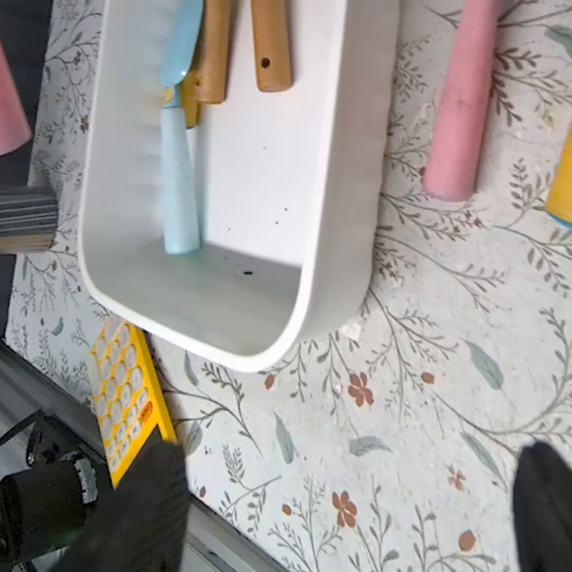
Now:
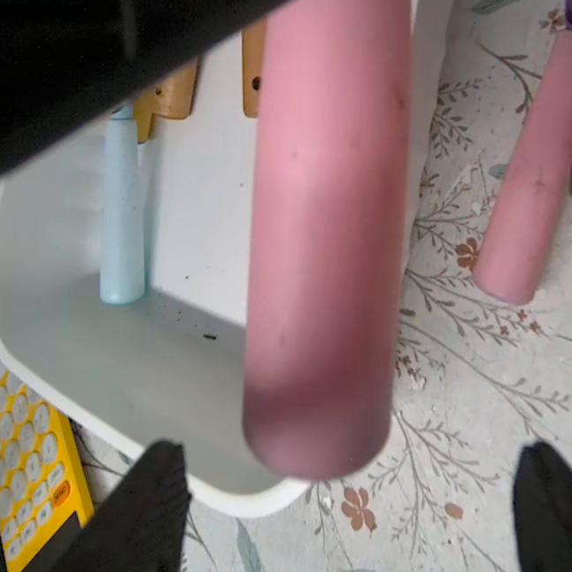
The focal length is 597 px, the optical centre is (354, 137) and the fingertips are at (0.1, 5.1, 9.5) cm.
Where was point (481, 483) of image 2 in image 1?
[446, 353]
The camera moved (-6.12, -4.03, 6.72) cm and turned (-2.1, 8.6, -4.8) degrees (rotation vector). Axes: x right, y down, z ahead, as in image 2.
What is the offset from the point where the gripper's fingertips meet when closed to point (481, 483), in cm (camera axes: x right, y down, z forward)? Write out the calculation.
Match in image 1: (446, 353)
Lens distortion: small
With the camera's turn undone = (446, 353) rotated by (2.1, -8.6, 4.8) degrees = (338, 330)
Disparity in y = 330 - 483 = -153 px
Pixels from centre = 330 - 137 = 193 px
Depth = (focal length × move down - pixels from centre × move ahead) / disparity = (597 × (-4.03) - 193 × 6.72) / (-153) = (-2405.91 - 1296.96) / (-153) = -3702.87 / (-153) = 24.2 cm
Right of the camera ≈ 5.2 cm
Down from the camera ≈ 13.1 cm
Offset = (right, down, depth) - fingertips = (5.2, 13.1, 24.2) - (0.1, 5.1, 9.5) = (5.1, 8.0, 14.7) cm
Between the fingers? no
